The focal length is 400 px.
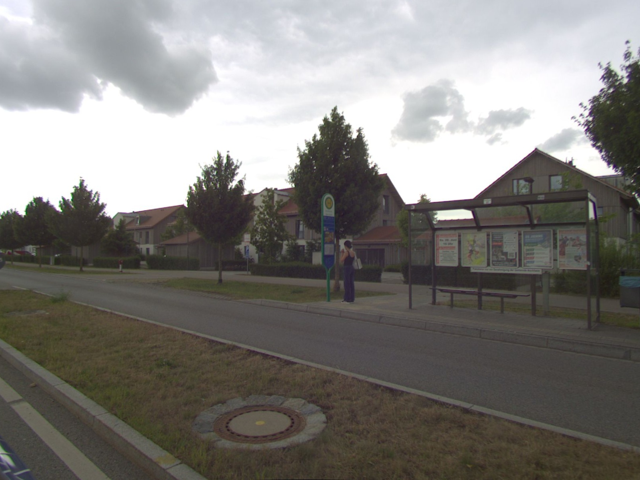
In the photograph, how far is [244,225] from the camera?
20.1 metres

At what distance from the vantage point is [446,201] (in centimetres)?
916

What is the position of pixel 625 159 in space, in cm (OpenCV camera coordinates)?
(630, -163, 847)

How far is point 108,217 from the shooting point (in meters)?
33.4

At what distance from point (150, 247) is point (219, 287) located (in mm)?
56453

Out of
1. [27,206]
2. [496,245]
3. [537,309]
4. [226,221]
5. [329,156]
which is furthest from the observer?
[27,206]

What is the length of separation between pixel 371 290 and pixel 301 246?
92.1ft

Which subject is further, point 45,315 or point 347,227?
point 347,227

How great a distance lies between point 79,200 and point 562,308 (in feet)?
111

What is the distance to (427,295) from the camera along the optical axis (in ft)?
47.8

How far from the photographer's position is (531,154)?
3354cm

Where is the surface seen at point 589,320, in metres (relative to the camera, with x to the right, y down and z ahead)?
(5.68, 1.66, 8.66)

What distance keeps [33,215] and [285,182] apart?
3660cm

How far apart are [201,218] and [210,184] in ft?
7.04

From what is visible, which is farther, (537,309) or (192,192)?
(192,192)

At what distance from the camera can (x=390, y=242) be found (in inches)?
1496

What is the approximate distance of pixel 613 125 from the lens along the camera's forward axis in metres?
8.15

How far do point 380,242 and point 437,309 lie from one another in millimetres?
28797

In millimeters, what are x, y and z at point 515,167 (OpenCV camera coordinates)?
(16599, -6003, 34488)

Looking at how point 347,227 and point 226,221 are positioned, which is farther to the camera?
point 226,221

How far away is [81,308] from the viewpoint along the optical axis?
29.2 ft

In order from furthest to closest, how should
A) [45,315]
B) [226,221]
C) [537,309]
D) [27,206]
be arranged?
[27,206] → [226,221] → [537,309] → [45,315]

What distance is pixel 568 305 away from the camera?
456 inches
